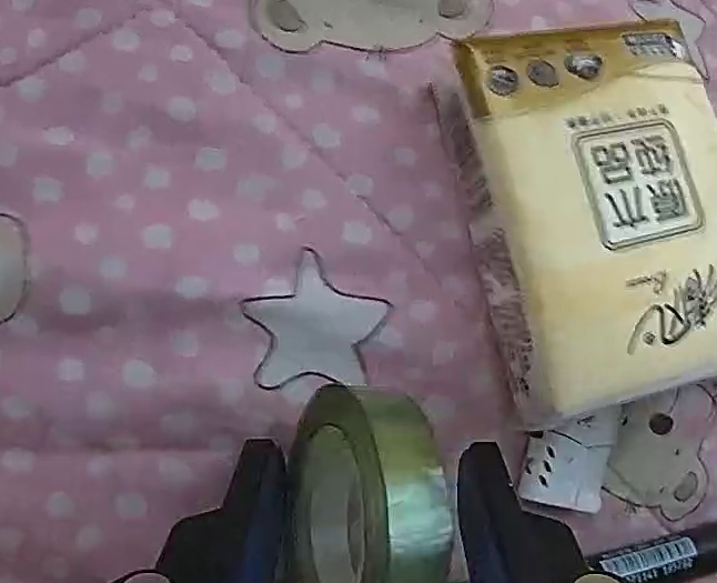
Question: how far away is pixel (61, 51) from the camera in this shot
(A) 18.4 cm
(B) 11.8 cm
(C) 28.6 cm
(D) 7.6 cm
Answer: (B)

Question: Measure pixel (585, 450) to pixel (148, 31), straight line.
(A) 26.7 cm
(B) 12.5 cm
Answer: (B)

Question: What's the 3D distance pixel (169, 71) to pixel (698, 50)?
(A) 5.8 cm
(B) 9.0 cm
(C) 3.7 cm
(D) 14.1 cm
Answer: (D)

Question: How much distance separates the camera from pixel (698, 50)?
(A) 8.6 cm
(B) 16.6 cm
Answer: (B)

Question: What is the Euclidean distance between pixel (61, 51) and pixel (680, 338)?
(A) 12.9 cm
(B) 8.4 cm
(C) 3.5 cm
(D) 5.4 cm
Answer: (A)

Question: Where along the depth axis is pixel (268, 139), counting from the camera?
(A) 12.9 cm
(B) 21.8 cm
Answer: (A)

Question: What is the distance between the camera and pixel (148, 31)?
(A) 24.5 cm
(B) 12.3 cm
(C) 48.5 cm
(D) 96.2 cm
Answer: (B)

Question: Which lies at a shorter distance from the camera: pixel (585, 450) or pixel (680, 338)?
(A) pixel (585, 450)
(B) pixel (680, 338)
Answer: (B)

